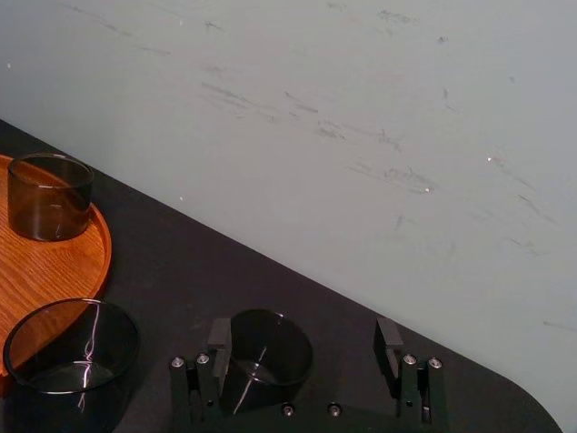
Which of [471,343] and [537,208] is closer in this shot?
[537,208]

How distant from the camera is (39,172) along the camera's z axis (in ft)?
1.11

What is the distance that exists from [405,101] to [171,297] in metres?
0.29

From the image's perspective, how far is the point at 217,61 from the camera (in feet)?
1.30

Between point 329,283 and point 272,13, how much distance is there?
0.30 m

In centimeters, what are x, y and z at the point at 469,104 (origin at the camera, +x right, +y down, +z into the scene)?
(17.0, -10.6, 33.4)

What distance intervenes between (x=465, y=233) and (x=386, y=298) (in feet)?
0.39

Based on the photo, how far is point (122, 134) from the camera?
464mm

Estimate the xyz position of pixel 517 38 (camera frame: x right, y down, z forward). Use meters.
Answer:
(0.198, -0.154, 0.308)

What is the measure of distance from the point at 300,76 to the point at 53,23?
0.33 meters

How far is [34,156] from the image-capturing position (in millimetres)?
334

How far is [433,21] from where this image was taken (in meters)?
0.32

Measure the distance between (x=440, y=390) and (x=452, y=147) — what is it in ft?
0.89

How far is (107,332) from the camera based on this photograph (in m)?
0.23

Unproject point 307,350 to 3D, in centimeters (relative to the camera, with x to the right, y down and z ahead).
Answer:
(1.4, 9.8, 25.9)

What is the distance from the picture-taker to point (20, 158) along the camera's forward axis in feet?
1.07

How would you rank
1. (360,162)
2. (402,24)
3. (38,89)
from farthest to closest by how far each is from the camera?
(38,89) > (360,162) > (402,24)

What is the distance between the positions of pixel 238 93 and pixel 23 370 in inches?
12.37

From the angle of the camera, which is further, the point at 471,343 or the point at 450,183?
the point at 471,343

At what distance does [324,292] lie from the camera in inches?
16.44

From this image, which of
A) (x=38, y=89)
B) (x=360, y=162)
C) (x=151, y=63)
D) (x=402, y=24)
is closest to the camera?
(x=402, y=24)

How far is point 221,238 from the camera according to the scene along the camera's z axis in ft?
1.45

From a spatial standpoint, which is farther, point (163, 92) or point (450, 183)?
point (163, 92)
